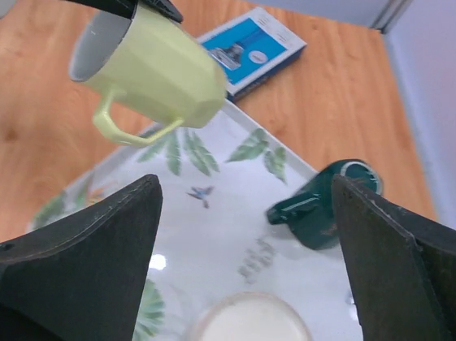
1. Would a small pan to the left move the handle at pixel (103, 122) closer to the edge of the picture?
no
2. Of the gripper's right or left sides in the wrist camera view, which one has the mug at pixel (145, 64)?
left
